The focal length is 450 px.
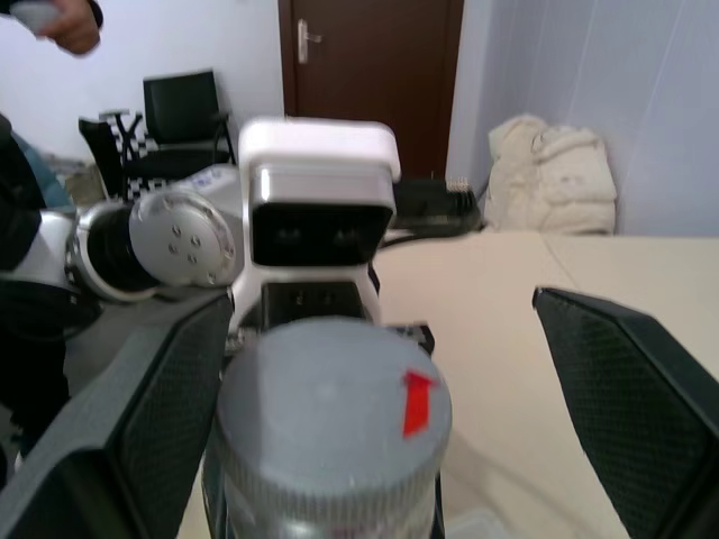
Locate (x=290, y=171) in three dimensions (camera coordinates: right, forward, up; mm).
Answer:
(-17, 117, 26)

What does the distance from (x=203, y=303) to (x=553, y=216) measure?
111.3 cm

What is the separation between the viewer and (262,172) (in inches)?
4.58

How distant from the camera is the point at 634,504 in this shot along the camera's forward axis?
7.0 cm

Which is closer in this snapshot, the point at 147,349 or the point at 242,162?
the point at 147,349

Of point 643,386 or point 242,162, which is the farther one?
point 242,162

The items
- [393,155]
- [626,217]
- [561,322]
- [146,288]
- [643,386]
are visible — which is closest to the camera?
[643,386]

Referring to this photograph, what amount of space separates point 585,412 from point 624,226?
1.119 m

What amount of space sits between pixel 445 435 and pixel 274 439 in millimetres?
30

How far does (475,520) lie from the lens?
0.852 feet

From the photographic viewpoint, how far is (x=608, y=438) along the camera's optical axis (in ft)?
0.245

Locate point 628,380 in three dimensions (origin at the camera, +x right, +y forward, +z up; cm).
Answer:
(4.3, 6.9, -1.7)

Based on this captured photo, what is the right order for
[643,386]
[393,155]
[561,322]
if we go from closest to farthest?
[643,386] → [561,322] → [393,155]

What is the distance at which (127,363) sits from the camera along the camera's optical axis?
6.5cm

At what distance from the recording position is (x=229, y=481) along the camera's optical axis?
0.079 m

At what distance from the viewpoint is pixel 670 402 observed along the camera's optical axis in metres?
0.061

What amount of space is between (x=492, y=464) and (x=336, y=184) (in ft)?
0.823

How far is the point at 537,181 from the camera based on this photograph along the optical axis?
3.693ft

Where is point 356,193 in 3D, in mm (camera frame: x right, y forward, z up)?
(1, 120, 21)

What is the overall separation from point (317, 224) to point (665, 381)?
9.0 centimetres

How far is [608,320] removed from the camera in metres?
0.075

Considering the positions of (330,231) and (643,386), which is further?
(330,231)

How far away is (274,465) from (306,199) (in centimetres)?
6.7
